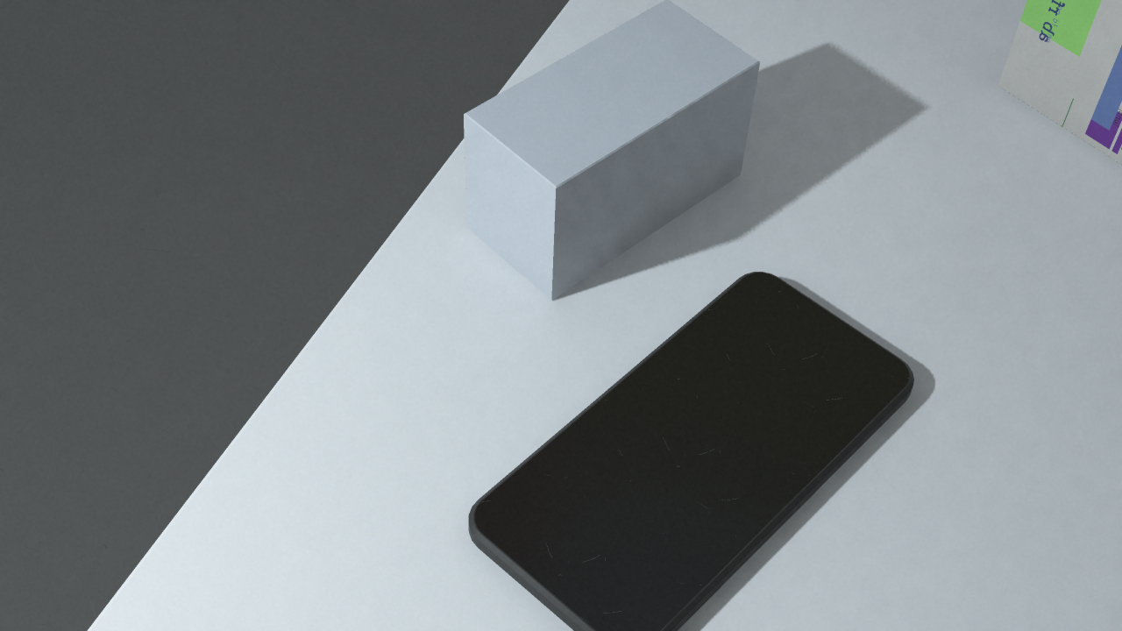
The distance from the camera to the block seen at <607, 145> is 19.7 inches.
Straight-line distance, the spot at <760, 55> to the phone seen at <690, 460>: 8.7 inches.
The distance from the block seen at <607, 145> to the spot at <647, 194> is 1.5 inches.
Along the camera's viewing axis, the spot at <647, 194> is 21.0 inches out.
Seen from the camera, the phone seen at <690, 460> lies at a depth of 18.8 inches.
